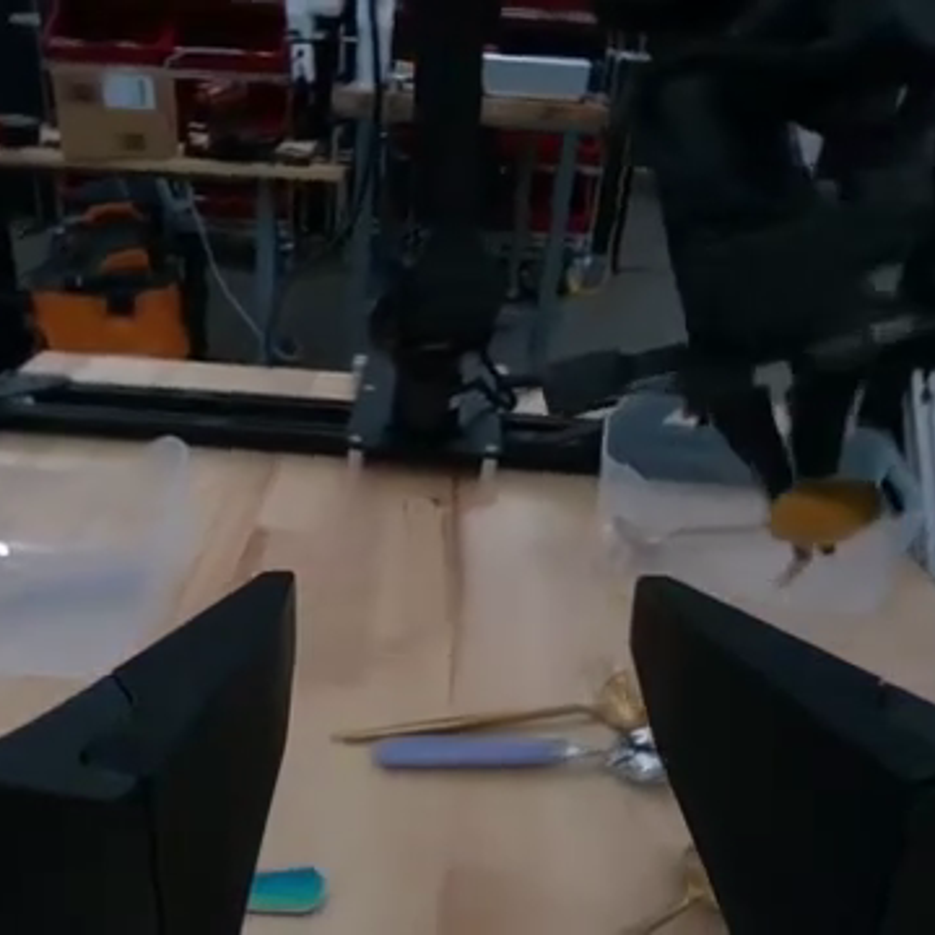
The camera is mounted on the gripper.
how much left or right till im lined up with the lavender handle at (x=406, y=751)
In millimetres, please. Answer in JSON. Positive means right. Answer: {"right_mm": -9}
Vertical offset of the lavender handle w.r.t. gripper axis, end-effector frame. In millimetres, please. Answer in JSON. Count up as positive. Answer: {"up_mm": -211}
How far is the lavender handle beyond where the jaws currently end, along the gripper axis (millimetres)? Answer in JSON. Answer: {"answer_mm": 242}
